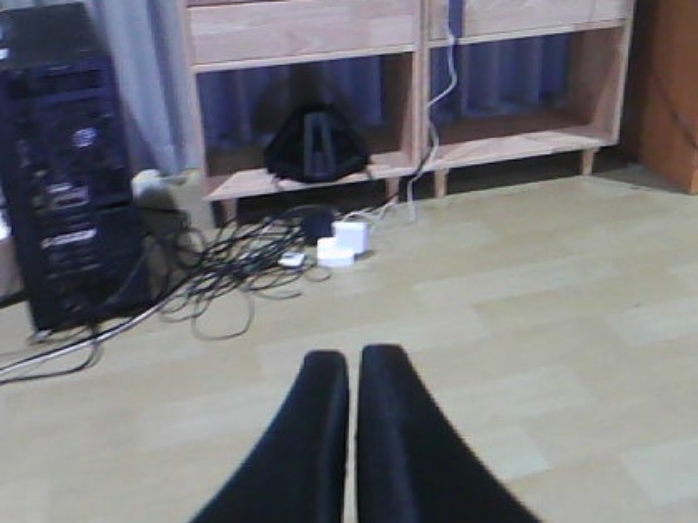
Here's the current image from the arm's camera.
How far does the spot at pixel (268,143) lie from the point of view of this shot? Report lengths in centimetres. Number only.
222.8
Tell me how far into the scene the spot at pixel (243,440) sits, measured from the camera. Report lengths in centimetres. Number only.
148.8
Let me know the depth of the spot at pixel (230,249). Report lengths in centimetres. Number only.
207.6
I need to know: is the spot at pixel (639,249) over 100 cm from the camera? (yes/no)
Yes.
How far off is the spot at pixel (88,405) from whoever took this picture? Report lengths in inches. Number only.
62.5
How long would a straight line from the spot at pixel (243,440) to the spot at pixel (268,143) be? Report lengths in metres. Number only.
0.977
